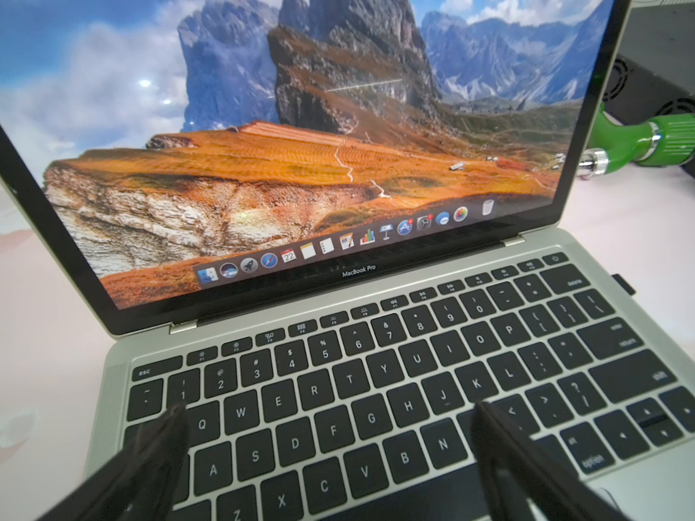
The depth of pixel [33, 437] is 5.6 inches.
Looking through the camera, the wireless mouse receiver near [623, 285] is about 7.9 inches away.
The depth of pixel [390, 460] is 5.4 inches.
Pixel [32, 486] sits 5.2 inches from the camera.
